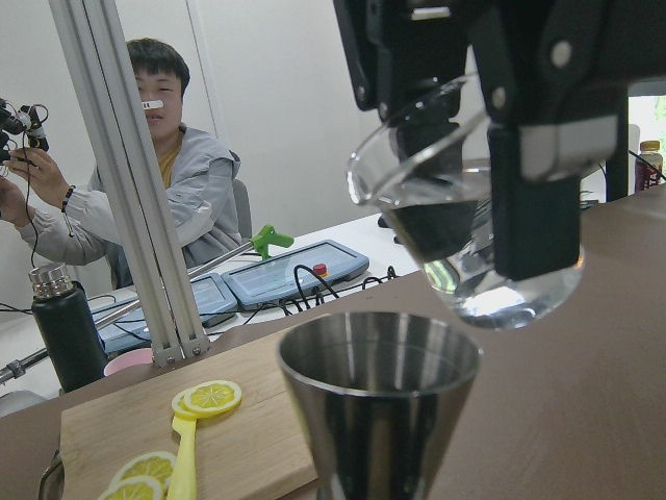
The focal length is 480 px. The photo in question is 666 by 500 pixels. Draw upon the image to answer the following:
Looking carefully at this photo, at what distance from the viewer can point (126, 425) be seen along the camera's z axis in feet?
1.580

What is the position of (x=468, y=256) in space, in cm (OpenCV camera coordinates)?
(4.2, 0.1, 14.9)

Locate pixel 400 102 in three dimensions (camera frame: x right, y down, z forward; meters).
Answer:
(0.025, -0.056, 0.179)

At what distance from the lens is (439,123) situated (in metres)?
0.141

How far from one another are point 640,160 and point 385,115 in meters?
1.159

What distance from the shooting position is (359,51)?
0.183m

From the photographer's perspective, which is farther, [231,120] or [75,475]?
[231,120]

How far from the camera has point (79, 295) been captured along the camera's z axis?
2.332 feet

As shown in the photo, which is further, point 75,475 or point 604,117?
point 75,475

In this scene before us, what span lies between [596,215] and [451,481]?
0.697 m

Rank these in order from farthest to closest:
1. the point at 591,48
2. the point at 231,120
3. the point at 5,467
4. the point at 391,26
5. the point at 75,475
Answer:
the point at 231,120
the point at 5,467
the point at 75,475
the point at 391,26
the point at 591,48

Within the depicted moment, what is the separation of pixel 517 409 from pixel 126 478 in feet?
1.131

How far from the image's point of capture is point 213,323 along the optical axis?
3.051 ft

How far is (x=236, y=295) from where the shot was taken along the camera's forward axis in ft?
3.279

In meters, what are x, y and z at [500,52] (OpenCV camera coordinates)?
(0.038, -0.045, 0.110)

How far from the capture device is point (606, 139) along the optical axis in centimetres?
11.2

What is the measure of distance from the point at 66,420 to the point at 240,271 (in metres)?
0.649

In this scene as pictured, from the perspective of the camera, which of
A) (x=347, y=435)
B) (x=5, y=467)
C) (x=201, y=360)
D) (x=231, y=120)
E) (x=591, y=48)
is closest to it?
(x=591, y=48)

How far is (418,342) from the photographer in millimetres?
239

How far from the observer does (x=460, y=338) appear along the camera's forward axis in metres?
0.226

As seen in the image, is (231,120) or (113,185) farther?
(231,120)

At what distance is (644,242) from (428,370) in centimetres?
68.2
